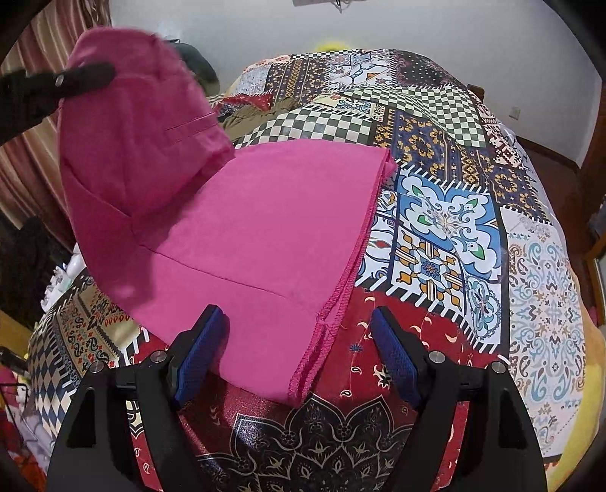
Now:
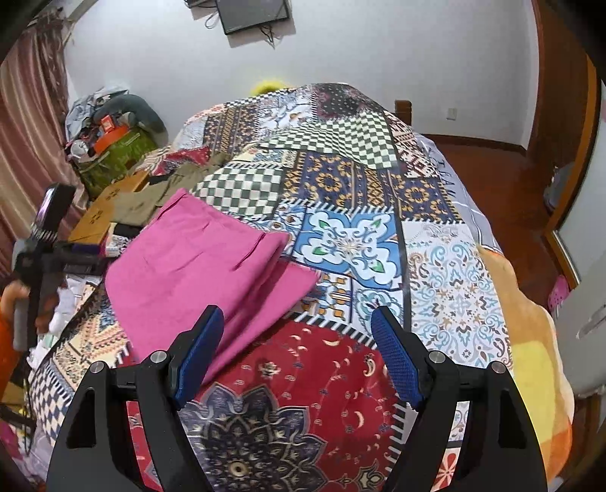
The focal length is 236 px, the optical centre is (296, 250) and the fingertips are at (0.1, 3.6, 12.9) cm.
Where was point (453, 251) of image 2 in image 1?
[548, 252]
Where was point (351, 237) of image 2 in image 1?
[447, 212]
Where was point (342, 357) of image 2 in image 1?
[456, 357]
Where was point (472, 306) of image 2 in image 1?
[562, 316]
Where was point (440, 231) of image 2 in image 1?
[534, 227]
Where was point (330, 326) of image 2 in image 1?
[450, 316]
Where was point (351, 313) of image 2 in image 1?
[465, 303]
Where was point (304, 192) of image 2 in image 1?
[396, 150]
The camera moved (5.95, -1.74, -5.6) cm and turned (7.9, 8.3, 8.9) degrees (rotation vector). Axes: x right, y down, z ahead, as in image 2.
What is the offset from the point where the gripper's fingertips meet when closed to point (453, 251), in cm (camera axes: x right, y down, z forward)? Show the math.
Match in image 1: (548, 252)
Lens distortion: too large to triangulate
Depth ≈ 23.1 cm
Right of the camera ≈ 18.4 cm
Down from the camera ≈ 0.1 cm
Offset = (right, down, depth) − fingertips = (18.4, 0.1, 23.1) − (0.1, 3.6, 12.9) = (18.3, -3.5, 10.2) cm
Between the fingers? no
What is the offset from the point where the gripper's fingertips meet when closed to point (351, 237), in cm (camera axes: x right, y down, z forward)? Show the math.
Match in image 1: (447, 212)
Lens distortion: too large to triangulate
Depth ≈ 31.7 cm
Right of the camera ≈ 7.5 cm
Down from the camera ≈ -1.9 cm
Offset = (right, down, depth) − fingertips = (7.5, -1.9, 31.7) − (0.1, 3.6, 12.9) = (7.4, -5.5, 18.8) cm
Between the fingers? no
